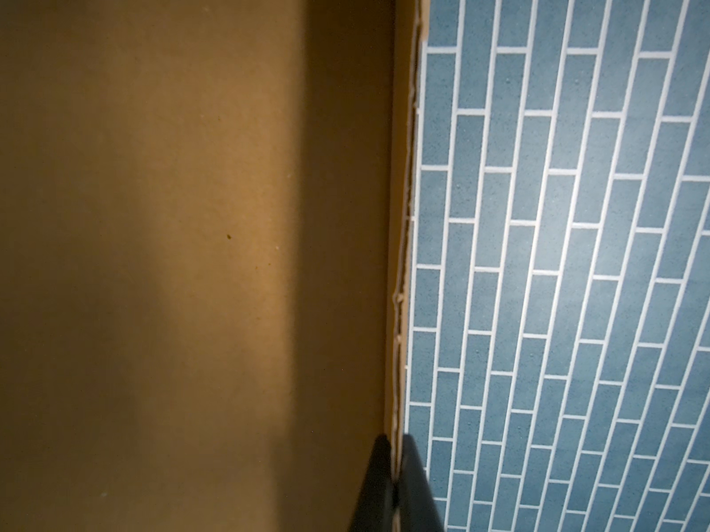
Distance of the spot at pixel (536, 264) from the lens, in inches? approx. 15 in
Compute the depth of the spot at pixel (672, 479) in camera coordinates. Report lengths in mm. approx. 417 mm
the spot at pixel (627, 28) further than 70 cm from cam no
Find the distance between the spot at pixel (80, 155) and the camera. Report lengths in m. approx. 0.11 m
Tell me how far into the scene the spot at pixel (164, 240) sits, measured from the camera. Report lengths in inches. approx. 5 in
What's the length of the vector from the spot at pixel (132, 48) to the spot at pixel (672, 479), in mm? approx. 774 mm
